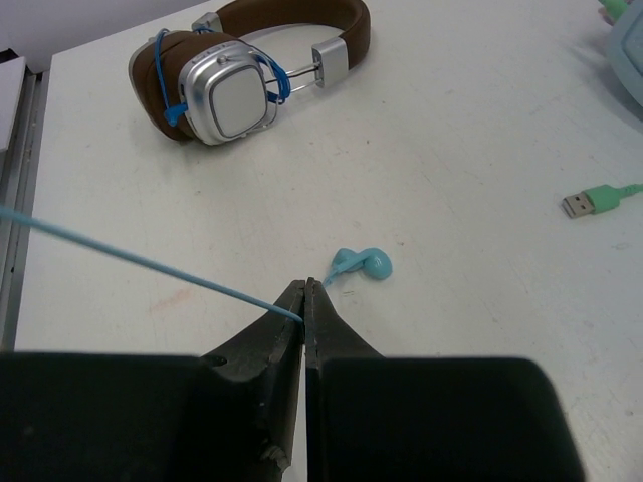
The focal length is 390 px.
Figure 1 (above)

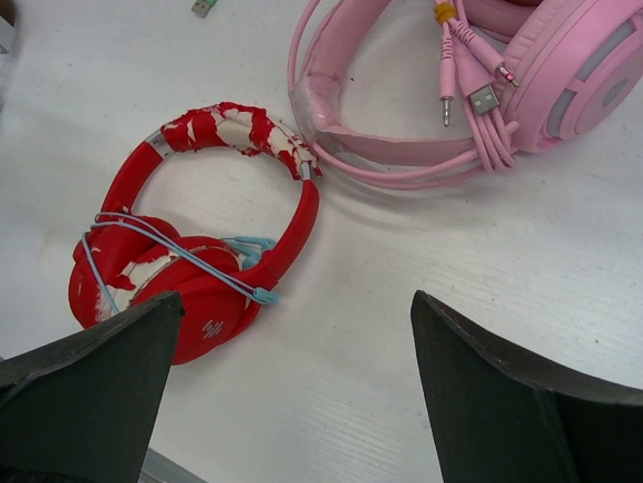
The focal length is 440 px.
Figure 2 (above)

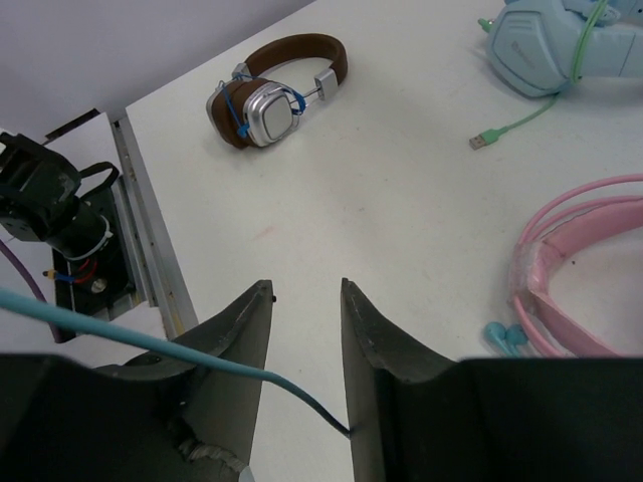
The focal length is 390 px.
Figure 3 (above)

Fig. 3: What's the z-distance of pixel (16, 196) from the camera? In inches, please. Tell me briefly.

Pixel (16, 196) sits about 14.5 inches away.

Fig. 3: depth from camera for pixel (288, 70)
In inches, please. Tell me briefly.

23.4 inches.

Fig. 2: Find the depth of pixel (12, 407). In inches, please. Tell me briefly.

It's roughly 2.5 inches from the lens.

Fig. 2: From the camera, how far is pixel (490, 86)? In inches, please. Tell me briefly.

Its depth is about 8.9 inches.

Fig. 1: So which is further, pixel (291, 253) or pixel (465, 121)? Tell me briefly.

Pixel (465, 121) lies farther out.

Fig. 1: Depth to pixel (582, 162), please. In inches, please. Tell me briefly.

The depth is 9.8 inches.

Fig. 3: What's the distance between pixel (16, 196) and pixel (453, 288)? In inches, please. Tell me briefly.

That's roughly 16.3 inches.

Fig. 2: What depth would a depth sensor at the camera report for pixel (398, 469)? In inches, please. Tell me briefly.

It's roughly 10.6 inches from the lens.

